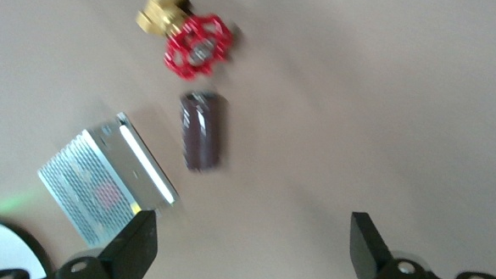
Input: wrist view, how much up or down to line the jaws with the dark cylindrical capacitor located at (200, 106)?
Output: The gripper's vertical error to the dark cylindrical capacitor located at (200, 106), expressed in its own frame, is 53 mm up.
Input: Along the gripper's forward direction, how far do the fingertips have left to the dark cylindrical capacitor located at (200, 106)?
Output: The approach depth from the fingertips to the dark cylindrical capacitor located at (200, 106) is about 98 mm.
